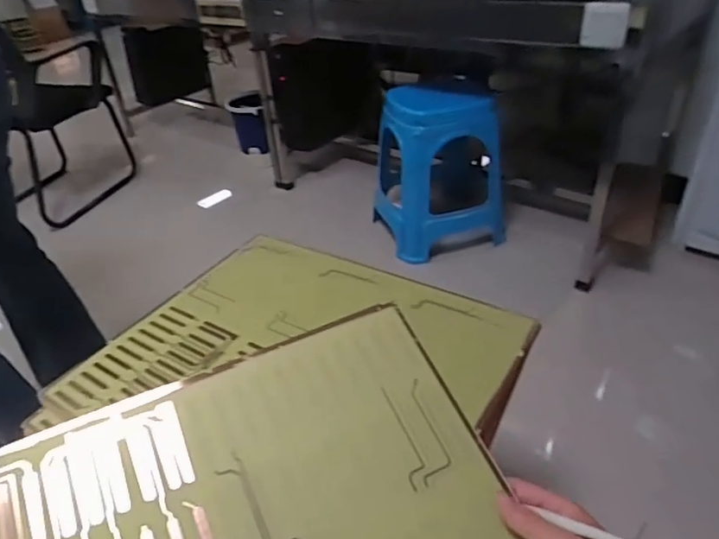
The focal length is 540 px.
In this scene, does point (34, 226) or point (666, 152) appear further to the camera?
point (34, 226)

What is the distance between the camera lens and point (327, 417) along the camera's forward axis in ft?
1.437

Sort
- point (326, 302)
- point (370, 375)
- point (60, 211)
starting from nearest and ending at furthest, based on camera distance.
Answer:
point (370, 375) → point (326, 302) → point (60, 211)

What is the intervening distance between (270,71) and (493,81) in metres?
1.091

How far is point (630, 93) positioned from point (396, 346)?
4.820ft

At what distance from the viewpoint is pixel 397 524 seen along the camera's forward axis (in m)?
0.406

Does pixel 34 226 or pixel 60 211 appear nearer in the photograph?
pixel 34 226

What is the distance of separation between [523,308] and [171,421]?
4.395 ft

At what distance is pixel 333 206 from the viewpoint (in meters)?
1.924

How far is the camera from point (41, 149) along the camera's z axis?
2200 millimetres

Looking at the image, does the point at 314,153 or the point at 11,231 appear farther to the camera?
the point at 314,153

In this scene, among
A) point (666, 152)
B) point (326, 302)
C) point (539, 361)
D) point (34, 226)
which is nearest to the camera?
point (326, 302)

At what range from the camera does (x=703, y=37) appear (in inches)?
50.50

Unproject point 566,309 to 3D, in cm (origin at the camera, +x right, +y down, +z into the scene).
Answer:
(54.9, 10.7, 148.2)

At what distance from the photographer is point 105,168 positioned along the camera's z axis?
2547mm

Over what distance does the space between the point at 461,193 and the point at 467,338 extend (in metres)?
1.603

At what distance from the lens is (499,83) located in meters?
2.477

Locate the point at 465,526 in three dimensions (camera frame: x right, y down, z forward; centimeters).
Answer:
(7.8, 19.2, 40.9)

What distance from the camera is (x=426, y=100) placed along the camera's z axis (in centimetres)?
144.5

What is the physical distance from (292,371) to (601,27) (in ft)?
3.179

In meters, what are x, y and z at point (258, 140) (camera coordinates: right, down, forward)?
(-0.413, -0.528, 2.179)

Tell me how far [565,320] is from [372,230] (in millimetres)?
647

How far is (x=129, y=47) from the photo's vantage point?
8.195 feet
